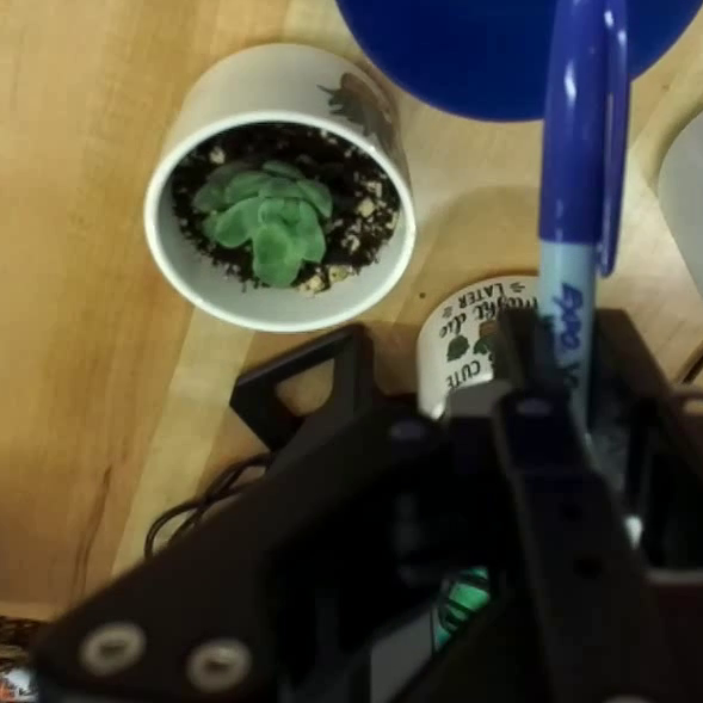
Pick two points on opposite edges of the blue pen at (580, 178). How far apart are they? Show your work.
True span: about 1.4 cm
Endpoints: (541, 176), (622, 181)
Span in the image = sqrt((622 - 541)^2 + (181 - 176)^2) = 81 px
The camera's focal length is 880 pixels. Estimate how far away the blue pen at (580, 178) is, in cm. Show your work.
Depth = focal length * true span / span in the image = 880 * 1.4 / 81 = 15.2 cm
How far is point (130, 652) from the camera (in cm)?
8.1
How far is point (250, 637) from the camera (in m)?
0.084
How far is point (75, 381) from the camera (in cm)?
36.4
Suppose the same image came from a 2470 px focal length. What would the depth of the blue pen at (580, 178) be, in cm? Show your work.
Depth = focal length * true span / span in the image = 2470 * 1.4 / 81 = 42.7 cm
